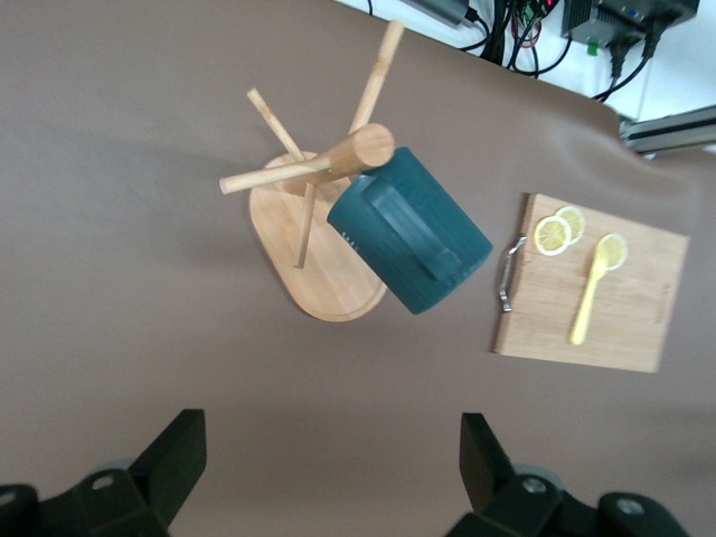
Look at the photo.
**Question:** Estimate how far from the lens the dark teal cup is.
Options: 22.1 in | 10.4 in
**Answer:** 10.4 in

**Question:** How far should you strafe to line up with the dark teal cup?
Options: 1.3 in right | 1.3 in left
**Answer:** 1.3 in right

